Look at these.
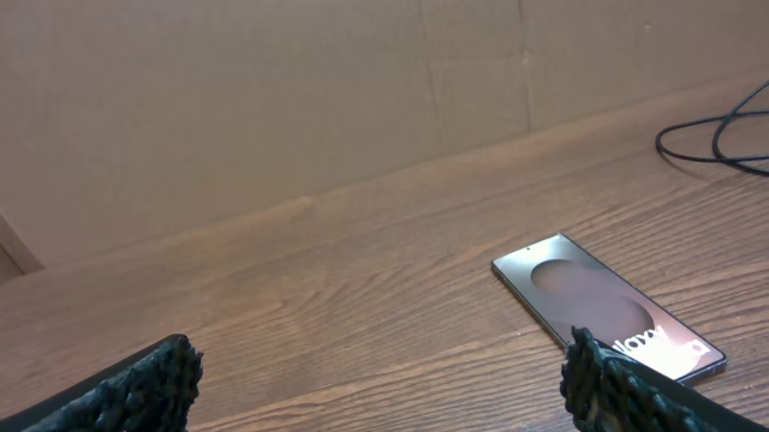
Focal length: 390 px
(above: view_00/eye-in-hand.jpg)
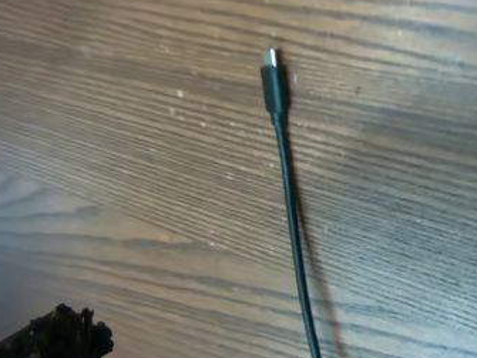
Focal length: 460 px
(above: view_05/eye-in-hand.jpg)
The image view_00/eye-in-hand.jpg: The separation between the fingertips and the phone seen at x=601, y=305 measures 25.7 centimeters.
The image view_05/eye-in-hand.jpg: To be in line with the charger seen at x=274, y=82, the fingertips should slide 1.0 centimeters to the left.
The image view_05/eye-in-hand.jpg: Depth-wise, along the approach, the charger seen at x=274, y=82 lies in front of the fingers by 12.5 centimeters.
